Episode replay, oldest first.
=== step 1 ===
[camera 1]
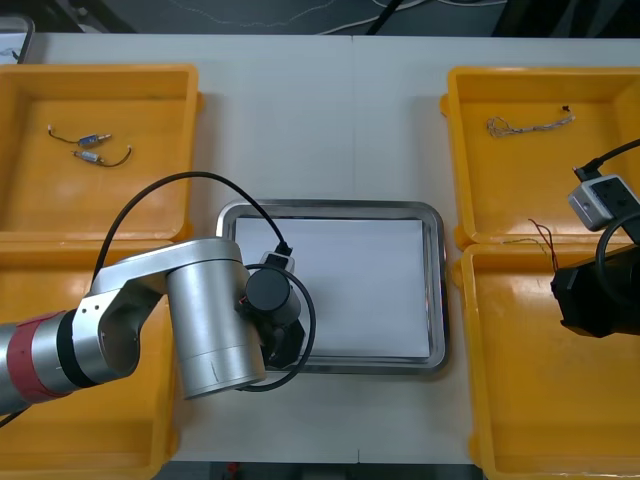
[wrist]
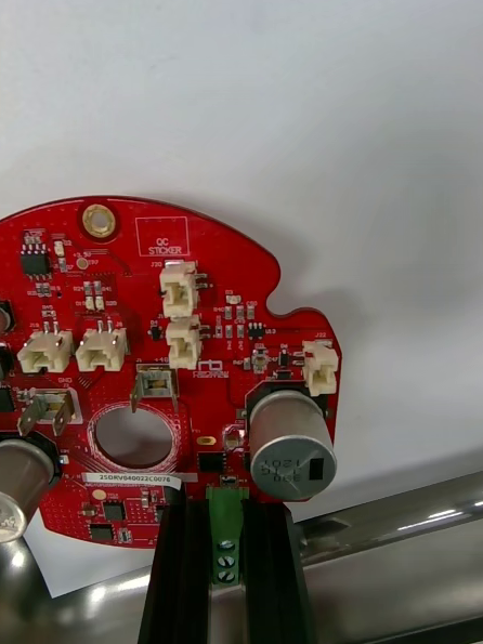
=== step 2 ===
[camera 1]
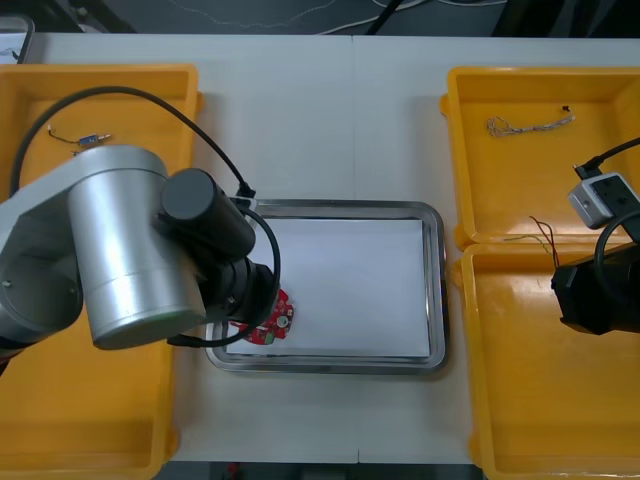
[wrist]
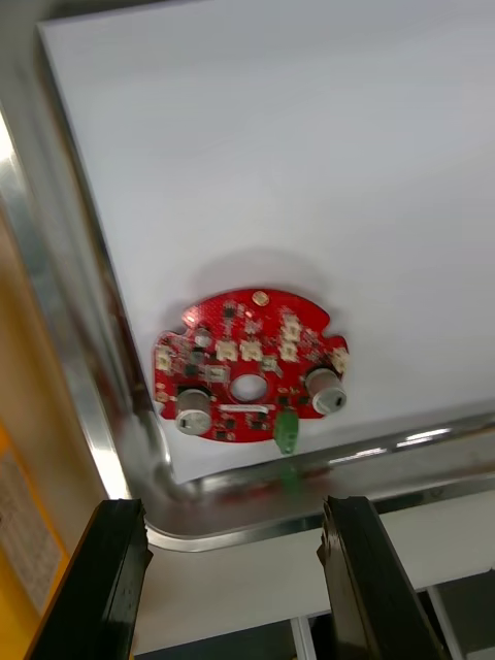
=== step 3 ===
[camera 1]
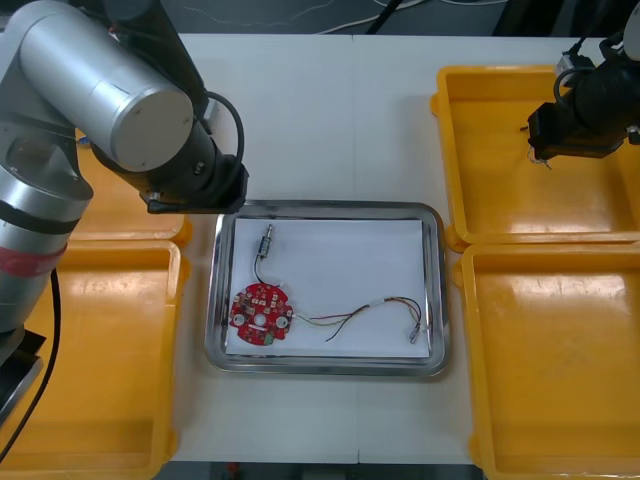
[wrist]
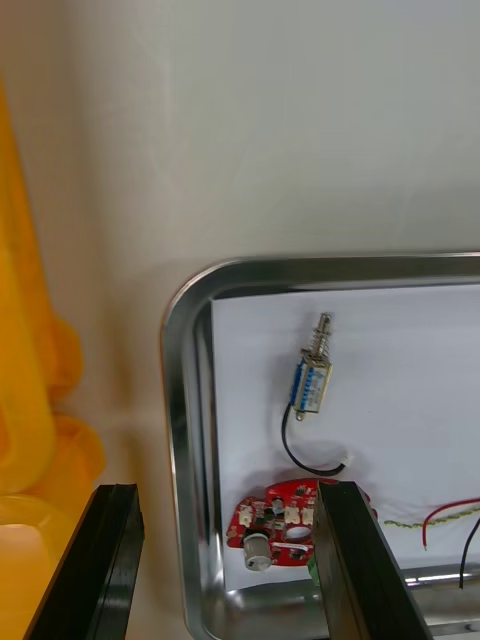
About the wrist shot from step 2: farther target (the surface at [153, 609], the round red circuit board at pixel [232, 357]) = The surface at [153, 609]
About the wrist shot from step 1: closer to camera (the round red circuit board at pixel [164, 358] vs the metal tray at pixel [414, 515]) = The round red circuit board
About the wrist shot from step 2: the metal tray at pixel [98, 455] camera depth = 17.7 cm
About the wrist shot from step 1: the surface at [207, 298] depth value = 8.4 cm
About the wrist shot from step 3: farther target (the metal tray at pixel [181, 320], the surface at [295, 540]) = The surface at [295, 540]
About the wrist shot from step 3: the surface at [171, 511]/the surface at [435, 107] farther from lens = The surface at [171, 511]
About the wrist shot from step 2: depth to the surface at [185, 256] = 17.7 cm
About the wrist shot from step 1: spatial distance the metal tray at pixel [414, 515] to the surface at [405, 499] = 0.5 cm
